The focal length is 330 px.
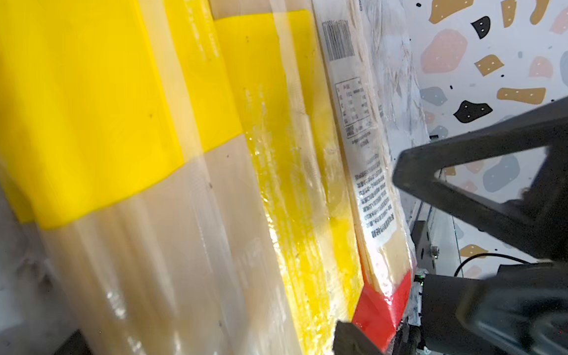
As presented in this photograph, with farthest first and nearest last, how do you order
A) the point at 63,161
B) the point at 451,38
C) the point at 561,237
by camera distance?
the point at 451,38, the point at 561,237, the point at 63,161

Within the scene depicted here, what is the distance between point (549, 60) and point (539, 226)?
0.440 metres

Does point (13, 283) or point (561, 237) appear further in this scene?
point (561, 237)

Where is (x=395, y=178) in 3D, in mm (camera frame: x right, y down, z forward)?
(44, 0, 153)

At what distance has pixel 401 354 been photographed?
0.312 m

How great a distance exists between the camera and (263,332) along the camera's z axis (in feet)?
0.378

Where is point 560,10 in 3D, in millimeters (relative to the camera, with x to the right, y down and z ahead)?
(329, -195, 481)

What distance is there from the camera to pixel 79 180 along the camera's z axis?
6.2 centimetres

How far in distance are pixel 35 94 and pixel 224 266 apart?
0.065 meters

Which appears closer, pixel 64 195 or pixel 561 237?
pixel 64 195

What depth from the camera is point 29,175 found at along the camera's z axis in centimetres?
5.8

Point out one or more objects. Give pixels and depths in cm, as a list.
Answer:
- yellow bag (53, 25): 5.7 cm

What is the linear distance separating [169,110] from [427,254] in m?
0.380

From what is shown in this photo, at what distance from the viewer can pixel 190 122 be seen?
9.1 centimetres

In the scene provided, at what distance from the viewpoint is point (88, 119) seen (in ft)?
0.206

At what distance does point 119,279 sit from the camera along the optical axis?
68mm

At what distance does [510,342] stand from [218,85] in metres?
0.109

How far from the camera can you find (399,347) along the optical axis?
1.027ft
